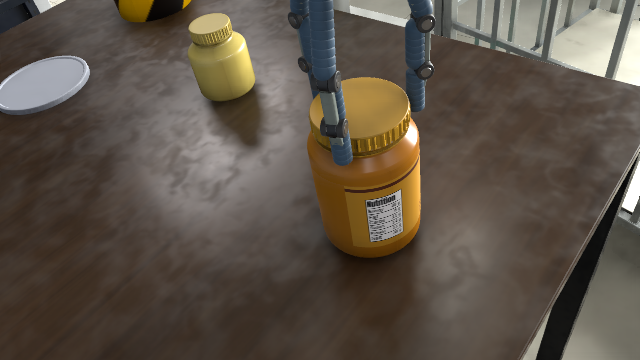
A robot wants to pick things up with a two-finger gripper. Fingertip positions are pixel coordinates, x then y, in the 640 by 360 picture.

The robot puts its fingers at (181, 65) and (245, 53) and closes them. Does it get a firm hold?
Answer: No

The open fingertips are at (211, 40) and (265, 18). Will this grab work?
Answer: No

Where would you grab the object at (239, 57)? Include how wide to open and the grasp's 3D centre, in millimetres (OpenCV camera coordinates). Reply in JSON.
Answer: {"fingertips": [[183, 55], [247, 37]], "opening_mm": 90, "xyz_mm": [-141, -182, 710]}

